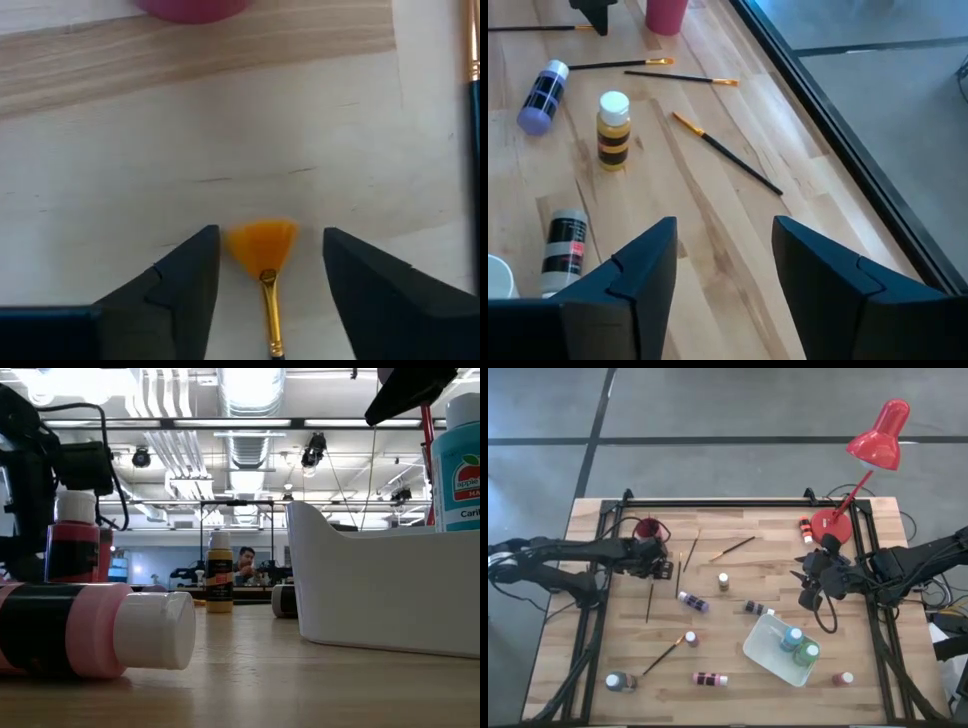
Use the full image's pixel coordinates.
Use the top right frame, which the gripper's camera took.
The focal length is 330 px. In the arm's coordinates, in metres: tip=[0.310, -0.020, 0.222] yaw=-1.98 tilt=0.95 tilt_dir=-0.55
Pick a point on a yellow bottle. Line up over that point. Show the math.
Yellow bottle: pixel (613, 130)
Going straight down, the gripper lands at: (665, 332)
Error right in the picture ≈ -0.069 m
Error up in the picture ≈ 0.169 m
Picture right, in the arm's axes = (cos(yaw), sin(yaw)) = (cos(-1.98), sin(-1.98)) = (-0.398, -0.917)
Picture up, in the arm's axes = (-sin(yaw), cos(yaw)) = (0.917, -0.398)
Move = error right · picture right + error up · picture up = -0.069 · (-0.398, -0.917) + 0.169 · (0.917, -0.398) = (0.182, -0.004) m
Target = tip + move = (0.310, -0.020) + (0.182, -0.004) = (0.492, -0.024) m
Length of the move = √(0.182² + (-0.004)²) = 0.182 m
Lined up to begin with (within 0.02 m)? 0.182 ≥ 0.02, so no
